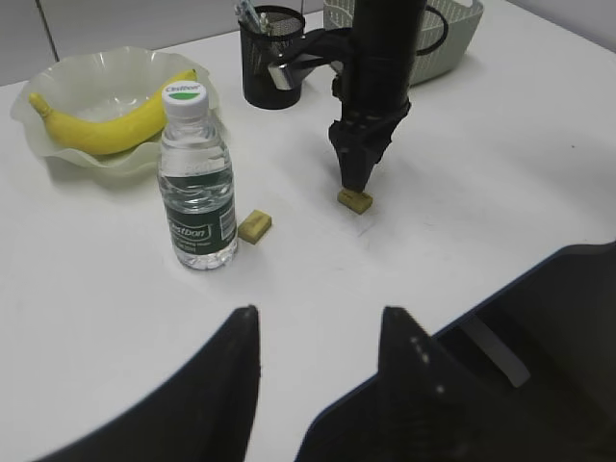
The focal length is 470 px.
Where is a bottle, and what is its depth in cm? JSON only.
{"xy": [196, 183], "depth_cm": 35.9}
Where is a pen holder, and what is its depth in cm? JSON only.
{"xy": [255, 81], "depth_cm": 59.4}
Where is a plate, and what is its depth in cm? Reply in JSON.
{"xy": [72, 158], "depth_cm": 48.0}
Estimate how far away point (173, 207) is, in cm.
37.7
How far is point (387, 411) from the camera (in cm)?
10.9
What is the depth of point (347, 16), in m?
0.600
